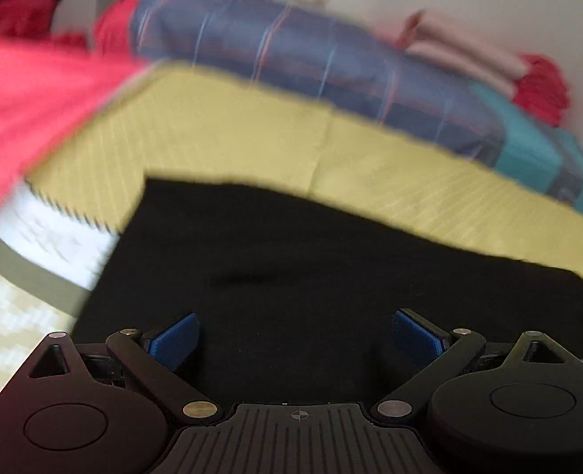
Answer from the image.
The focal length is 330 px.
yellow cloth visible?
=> yep
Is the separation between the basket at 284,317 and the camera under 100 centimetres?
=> I'd need a view that shows the basket, and this one doesn't.
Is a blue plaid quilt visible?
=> yep
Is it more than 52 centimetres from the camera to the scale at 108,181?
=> I can't answer that: there isn't a scale in the photo.
